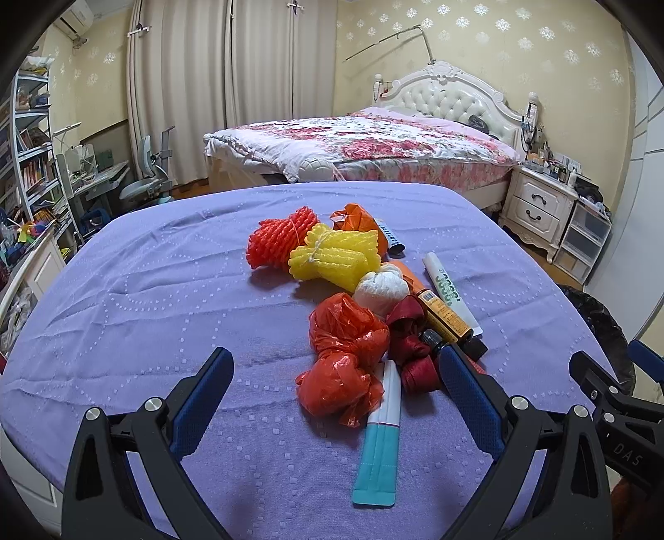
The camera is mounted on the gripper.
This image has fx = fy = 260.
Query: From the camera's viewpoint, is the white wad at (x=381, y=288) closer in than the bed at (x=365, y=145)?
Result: Yes
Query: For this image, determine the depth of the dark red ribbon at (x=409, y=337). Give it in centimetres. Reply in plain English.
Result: From the viewpoint of this photo, the dark red ribbon at (x=409, y=337) is 15.8 centimetres away.
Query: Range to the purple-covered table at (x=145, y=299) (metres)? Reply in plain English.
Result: Along the camera's viewing axis, the purple-covered table at (x=145, y=299) is 0.211 metres out.
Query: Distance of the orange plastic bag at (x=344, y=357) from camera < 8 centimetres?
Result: No
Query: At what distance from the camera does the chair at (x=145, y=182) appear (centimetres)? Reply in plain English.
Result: From where the picture was taken, the chair at (x=145, y=182) is about 162.2 centimetres away.
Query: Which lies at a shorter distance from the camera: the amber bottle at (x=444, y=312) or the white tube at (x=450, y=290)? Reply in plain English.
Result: Between the amber bottle at (x=444, y=312) and the white tube at (x=450, y=290), the one more in the foreground is the amber bottle.
